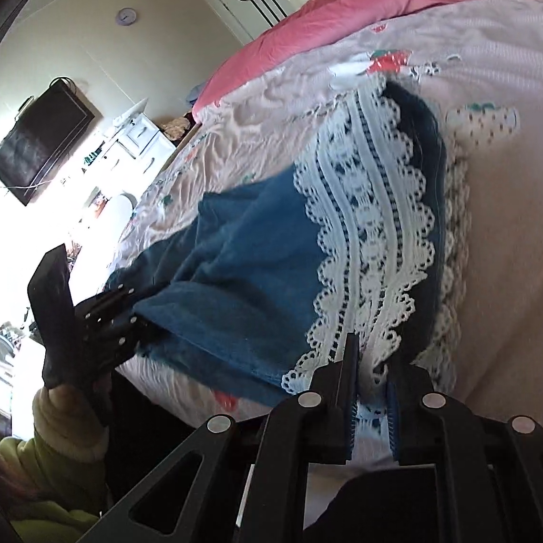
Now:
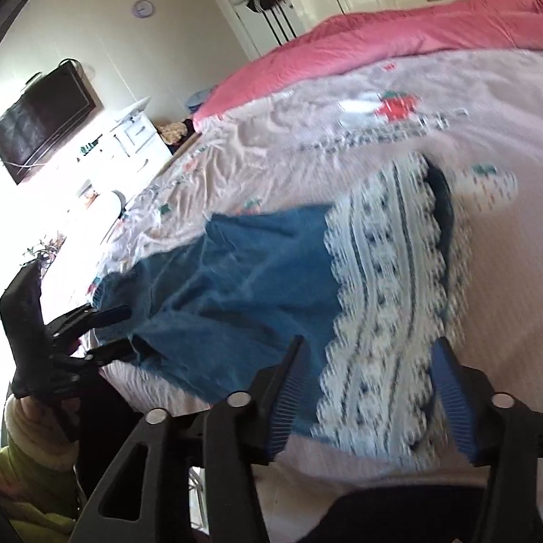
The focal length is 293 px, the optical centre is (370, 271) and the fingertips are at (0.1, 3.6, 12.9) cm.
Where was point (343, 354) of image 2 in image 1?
[331, 302]
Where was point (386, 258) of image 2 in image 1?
[360, 188]
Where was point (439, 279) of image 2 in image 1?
[423, 200]
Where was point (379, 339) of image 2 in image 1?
[367, 278]
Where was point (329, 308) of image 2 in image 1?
[311, 257]
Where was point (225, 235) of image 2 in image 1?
[216, 210]
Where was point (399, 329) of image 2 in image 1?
[387, 262]
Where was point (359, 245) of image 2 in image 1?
[329, 178]
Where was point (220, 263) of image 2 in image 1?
[210, 238]
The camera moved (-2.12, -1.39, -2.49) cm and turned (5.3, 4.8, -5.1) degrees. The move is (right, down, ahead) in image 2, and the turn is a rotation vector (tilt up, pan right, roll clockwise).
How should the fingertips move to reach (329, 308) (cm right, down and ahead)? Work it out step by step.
Match in image 1: (311, 257)
Lens distortion: small
With the camera's turn undone = (311, 257) rotated by (-5.3, -4.8, 5.1) degrees = (285, 278)
Disparity in x = 285 - 329 = -44 px
Pixels from centre = 285 - 370 = -85 px
Depth = (focal length * move right - pixels from centre * move ahead) / disparity = (293 * (-2.12) - (-85) * (-2.49)) / (-44) = (-621.16 - 211.65) / (-44) = -832.81 / (-44) = 18.9 cm
Right of the camera = (x - centre x) * depth / focal length = (329 - 370) * 18.9 / 293 = -2.6 cm
Down from the camera = (y - centre y) * depth / focal length = (308 - 271) * 18.9 / 293 = 2.4 cm
From the fingertips = (right, down, depth) - fingertips = (-2.6, 2.4, 18.9) - (0.1, 3.6, 12.9) = (-2.7, -1.2, 6.0) cm
Is that point where the fingertips would close? no
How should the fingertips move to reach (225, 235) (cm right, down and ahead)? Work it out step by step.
Match in image 1: (216, 210)
Lens distortion: too large to triangulate
Estimated depth: about 30.0 cm
Right of the camera: about -16.3 cm
Down from the camera: about -4.0 cm
From the fingertips = (right, down, depth) - fingertips = (-16.3, -4.0, 30.0) - (0.1, 3.6, 12.9) = (-16.4, -7.6, 17.1) cm
Is that point where the fingertips would close? no
